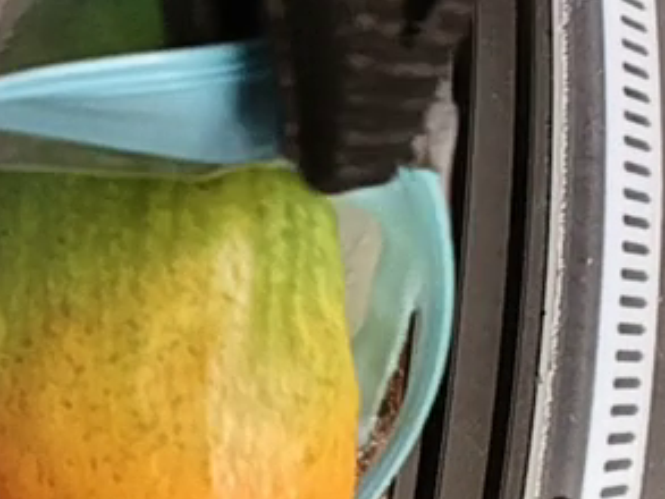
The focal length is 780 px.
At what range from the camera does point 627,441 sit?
11.72 inches

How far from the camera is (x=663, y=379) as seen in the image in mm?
311

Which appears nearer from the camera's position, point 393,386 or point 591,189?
point 393,386

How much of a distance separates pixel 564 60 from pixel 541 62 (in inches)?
0.40

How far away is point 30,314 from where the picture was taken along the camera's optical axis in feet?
0.265

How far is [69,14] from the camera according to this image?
3.19 inches

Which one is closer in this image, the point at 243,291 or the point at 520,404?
the point at 243,291

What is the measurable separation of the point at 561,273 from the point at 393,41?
22.9 centimetres

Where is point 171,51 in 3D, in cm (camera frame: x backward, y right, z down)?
(-6.5, -1.4, -1.7)

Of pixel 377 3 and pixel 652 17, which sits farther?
pixel 652 17

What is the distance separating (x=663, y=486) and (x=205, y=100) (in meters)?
0.311

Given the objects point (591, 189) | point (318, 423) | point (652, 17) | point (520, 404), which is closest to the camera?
point (318, 423)

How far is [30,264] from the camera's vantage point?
0.266 ft

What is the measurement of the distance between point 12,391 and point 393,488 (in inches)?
7.19

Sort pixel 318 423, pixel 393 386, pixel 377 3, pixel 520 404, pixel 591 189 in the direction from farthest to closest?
pixel 591 189 > pixel 520 404 > pixel 393 386 > pixel 318 423 > pixel 377 3

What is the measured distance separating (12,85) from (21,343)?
1.34 inches

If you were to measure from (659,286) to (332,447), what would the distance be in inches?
10.21

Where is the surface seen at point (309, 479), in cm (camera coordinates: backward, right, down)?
(-8.9, -0.2, 2.7)

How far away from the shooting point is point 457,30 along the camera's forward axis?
79mm

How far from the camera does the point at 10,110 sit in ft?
0.194

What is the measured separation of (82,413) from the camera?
80 mm

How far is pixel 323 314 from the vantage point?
0.091 m

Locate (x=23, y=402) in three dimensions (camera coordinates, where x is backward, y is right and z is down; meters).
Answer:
(-0.081, -0.034, 0.018)
